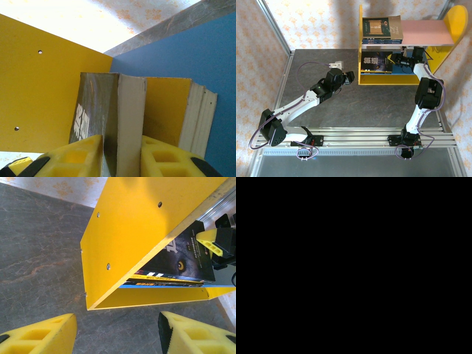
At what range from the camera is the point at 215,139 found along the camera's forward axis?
9.3 centimetres

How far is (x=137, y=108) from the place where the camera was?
0.070 meters

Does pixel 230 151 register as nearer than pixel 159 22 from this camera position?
Yes

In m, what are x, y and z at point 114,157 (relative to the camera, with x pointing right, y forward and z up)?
(-0.002, 0.068, -0.034)

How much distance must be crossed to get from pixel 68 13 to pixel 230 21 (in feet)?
1.805

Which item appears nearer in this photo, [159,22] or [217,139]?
[217,139]

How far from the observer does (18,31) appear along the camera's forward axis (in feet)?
0.729

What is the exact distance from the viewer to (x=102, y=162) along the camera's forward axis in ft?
0.276

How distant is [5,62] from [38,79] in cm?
5.0

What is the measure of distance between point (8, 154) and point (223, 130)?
38.44 inches

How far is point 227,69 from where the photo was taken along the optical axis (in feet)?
0.317

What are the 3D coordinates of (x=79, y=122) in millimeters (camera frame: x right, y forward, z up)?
(-55, 199, -49)

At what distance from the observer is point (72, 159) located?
0.235ft

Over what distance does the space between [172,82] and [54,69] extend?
0.212 meters

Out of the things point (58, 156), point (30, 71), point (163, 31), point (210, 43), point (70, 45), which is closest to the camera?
point (58, 156)

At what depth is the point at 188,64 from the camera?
127mm

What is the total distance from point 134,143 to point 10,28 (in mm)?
256

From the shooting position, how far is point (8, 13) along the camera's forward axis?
0.658 m

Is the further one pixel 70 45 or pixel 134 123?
pixel 70 45

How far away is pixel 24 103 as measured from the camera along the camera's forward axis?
0.748 ft

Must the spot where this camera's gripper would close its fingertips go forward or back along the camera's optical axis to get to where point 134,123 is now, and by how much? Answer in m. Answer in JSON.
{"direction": "back", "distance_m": 0.024}

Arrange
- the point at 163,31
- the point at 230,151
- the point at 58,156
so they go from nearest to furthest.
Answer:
the point at 58,156 < the point at 230,151 < the point at 163,31

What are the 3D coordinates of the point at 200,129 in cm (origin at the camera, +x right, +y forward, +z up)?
(5.2, 9.3, -2.7)

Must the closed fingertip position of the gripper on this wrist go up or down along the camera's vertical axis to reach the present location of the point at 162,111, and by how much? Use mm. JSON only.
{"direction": "up", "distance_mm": 19}

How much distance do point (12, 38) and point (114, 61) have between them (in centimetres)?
17.0

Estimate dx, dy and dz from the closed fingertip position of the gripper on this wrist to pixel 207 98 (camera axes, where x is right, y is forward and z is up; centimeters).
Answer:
(5.7, 0.0, 2.8)

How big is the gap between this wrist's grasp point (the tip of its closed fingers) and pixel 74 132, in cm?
15.9
